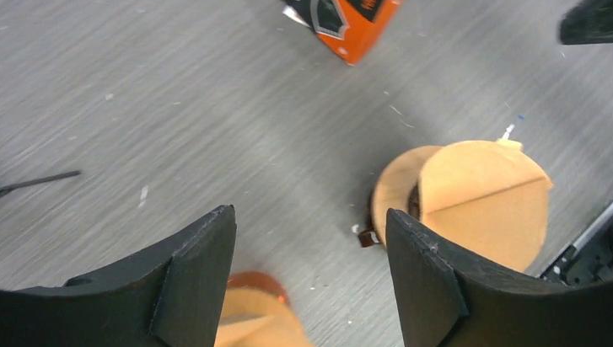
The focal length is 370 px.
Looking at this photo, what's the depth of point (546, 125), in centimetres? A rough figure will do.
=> Estimated at 46 cm.
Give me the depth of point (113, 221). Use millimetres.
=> Its depth is about 404 mm.
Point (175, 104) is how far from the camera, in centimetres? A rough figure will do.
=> I'd say 43 cm.
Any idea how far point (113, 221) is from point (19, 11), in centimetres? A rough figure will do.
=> The distance is about 27 cm.
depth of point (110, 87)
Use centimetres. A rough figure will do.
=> Maybe 42 cm.
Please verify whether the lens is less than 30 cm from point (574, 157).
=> No
